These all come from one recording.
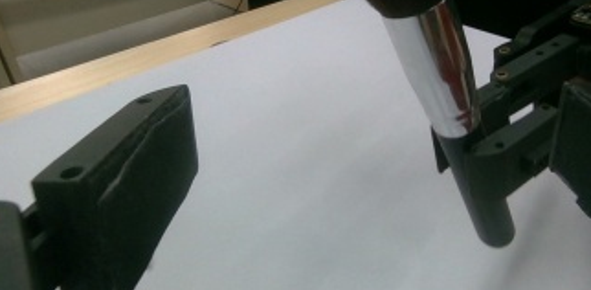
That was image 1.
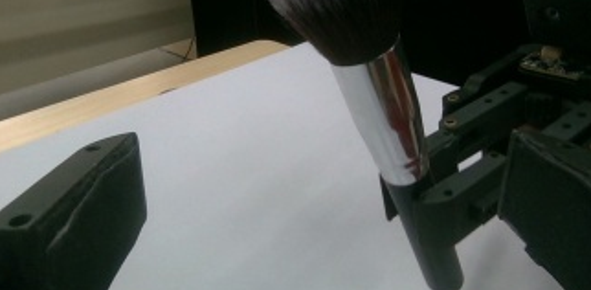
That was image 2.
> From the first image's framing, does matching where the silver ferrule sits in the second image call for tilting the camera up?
Yes
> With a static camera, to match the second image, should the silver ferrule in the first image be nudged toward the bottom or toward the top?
Toward the bottom
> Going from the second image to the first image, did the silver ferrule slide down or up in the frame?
Up
